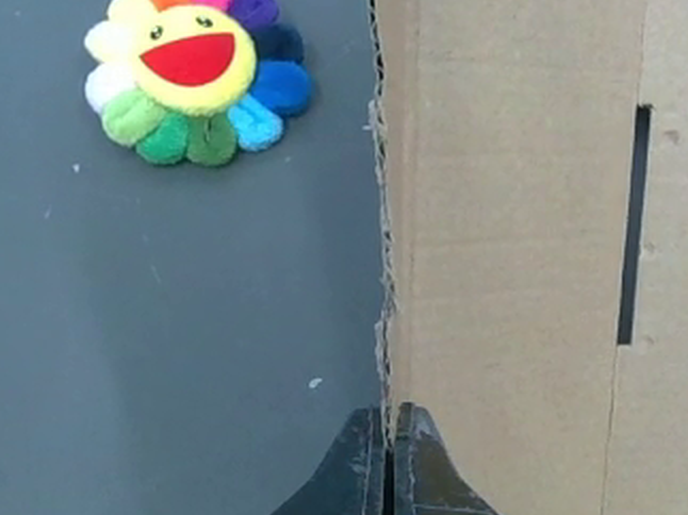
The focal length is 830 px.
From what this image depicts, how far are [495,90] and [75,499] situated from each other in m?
0.151

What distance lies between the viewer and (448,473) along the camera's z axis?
4.26 inches

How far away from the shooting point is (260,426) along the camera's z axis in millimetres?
233

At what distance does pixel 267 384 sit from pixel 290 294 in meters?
0.029

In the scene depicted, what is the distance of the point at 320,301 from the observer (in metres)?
0.252

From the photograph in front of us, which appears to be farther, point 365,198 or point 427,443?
point 365,198

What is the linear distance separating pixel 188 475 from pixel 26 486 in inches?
1.70

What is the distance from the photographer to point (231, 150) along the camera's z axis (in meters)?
0.271

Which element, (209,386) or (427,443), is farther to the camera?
(209,386)

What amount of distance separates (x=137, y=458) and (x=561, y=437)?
114mm

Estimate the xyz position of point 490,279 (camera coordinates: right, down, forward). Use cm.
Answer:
(3.4, 0.5, 19.1)

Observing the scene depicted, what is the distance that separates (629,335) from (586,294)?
0.015m

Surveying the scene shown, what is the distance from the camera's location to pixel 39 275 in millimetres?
255

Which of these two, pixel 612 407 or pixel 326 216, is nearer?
pixel 612 407

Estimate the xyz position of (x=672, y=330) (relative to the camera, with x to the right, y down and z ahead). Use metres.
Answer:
(0.080, 0.018, 0.198)

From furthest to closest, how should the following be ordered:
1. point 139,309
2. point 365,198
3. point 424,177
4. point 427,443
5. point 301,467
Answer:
1. point 365,198
2. point 139,309
3. point 301,467
4. point 424,177
5. point 427,443

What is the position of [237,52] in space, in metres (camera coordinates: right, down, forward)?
(-0.034, -0.066, 0.276)

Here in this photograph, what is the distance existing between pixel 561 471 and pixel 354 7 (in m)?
0.188

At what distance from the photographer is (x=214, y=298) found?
25.2cm

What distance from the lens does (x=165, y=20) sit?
278 mm

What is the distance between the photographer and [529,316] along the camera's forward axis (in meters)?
0.194

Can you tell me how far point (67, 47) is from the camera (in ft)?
0.976

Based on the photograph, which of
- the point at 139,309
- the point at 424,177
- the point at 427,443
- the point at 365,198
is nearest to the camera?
the point at 427,443
